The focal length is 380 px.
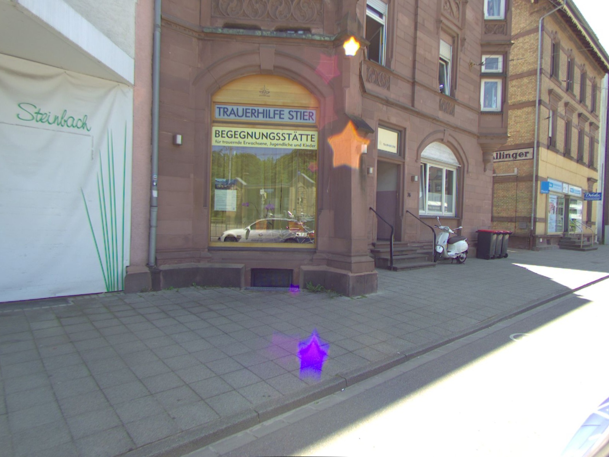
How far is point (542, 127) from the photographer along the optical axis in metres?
19.5

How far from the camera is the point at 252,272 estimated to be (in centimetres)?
718

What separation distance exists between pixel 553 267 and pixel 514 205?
9279 mm

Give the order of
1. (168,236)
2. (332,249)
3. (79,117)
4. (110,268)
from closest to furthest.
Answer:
(79,117)
(110,268)
(168,236)
(332,249)

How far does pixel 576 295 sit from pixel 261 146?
7.36m

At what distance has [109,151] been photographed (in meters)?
5.96

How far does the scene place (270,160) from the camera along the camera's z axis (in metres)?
7.74

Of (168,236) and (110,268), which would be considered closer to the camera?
(110,268)

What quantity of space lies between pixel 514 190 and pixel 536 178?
1.22 m

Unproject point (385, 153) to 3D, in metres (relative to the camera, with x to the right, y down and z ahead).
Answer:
(2.29, -2.05, 10.72)

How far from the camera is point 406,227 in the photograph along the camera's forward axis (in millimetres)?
11506

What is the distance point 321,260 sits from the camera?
716 cm

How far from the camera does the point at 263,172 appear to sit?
7722 millimetres

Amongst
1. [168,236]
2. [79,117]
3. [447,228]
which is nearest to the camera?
[79,117]

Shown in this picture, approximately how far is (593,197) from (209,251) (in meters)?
27.9

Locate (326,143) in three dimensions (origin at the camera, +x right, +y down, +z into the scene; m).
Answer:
(0.42, -1.56, 7.24)

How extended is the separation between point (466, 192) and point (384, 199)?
13.4 feet

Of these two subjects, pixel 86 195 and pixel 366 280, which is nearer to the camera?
pixel 86 195

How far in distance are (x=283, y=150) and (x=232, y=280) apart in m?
2.78

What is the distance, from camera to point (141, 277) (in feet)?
20.3

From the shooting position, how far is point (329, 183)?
723 centimetres

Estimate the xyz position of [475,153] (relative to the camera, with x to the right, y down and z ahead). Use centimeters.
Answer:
(645, -274, 1436)
